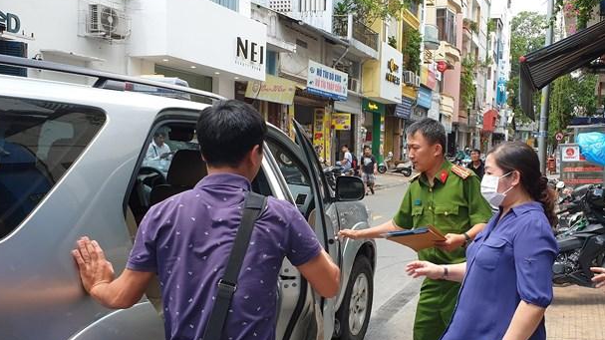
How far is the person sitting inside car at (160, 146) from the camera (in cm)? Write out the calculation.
Edge pixels: (161, 127), (161, 159)
Real size ~ 18.4 cm
Apparent size = 159 - 127 = 32 px
Focal length ~ 600 px
Depth = focal length * real size / apparent size = 600 * 18.4 / 32 = 345.0 cm
